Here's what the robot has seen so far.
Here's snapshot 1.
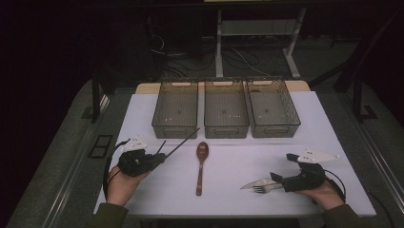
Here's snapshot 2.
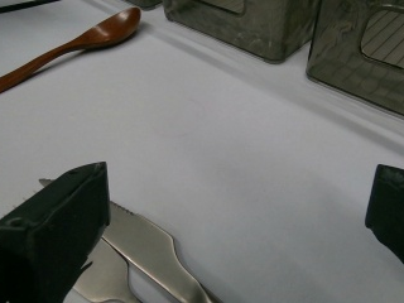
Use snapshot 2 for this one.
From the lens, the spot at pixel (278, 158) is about 16.2 centimetres away.
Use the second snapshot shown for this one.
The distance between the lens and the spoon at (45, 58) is 24.6 centimetres.
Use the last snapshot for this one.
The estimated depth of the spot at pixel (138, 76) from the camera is 23.0 centimetres.
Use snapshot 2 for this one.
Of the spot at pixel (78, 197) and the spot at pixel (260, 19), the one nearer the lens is the spot at pixel (78, 197).
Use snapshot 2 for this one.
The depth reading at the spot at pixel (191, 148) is 17.4 centimetres.
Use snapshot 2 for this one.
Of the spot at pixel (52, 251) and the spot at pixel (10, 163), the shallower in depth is the spot at pixel (52, 251).
